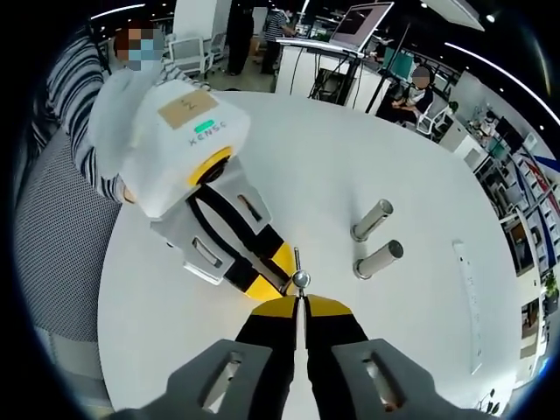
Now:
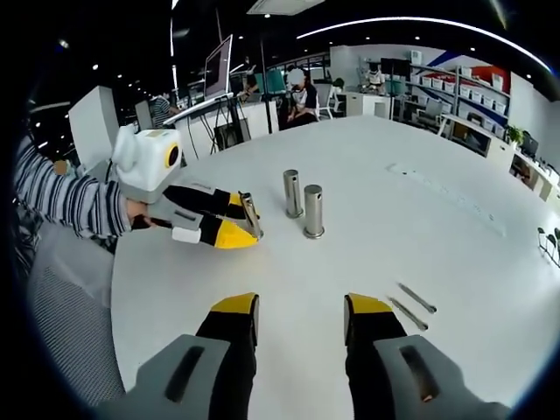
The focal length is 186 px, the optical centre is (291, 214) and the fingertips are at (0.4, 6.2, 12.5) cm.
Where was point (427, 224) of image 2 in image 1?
[439, 326]
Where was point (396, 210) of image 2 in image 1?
[432, 296]
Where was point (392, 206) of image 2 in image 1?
[432, 289]
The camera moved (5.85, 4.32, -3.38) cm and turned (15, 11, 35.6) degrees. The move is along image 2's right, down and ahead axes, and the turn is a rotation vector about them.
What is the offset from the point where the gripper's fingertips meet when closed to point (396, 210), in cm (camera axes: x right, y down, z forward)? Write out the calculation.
In image 1: (432, 296)
Lens distortion: too large to triangulate
Estimated depth ≈ 25.1 cm
Right of the camera ≈ 16.1 cm
Down from the camera ≈ -0.6 cm
Offset = (right, down, depth) - fingertips = (16.1, -0.6, 25.1) - (0.4, 6.2, 12.5) = (15.7, -6.8, 12.6) cm
Between the fingers? no
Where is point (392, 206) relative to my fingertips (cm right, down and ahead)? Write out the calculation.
In image 1: (432, 289)
Lens distortion: too large to triangulate
Estimated depth ≈ 26.0 cm
Right of the camera ≈ 15.8 cm
Down from the camera ≈ -1.3 cm
Offset = (right, down, depth) - fingertips = (15.8, -1.3, 26.0) - (0.4, 6.2, 12.5) = (15.4, -7.5, 13.5) cm
Between the fingers? no
